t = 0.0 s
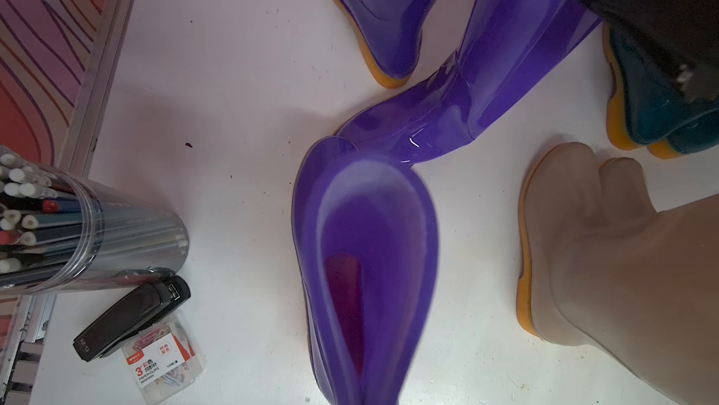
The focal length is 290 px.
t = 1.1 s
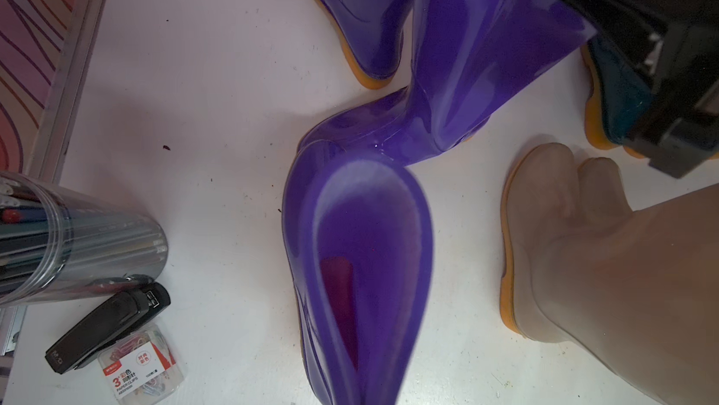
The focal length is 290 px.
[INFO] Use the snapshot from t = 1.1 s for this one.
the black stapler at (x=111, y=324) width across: 3.4 cm.
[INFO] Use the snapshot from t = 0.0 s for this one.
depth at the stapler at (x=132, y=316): 28.4 cm.
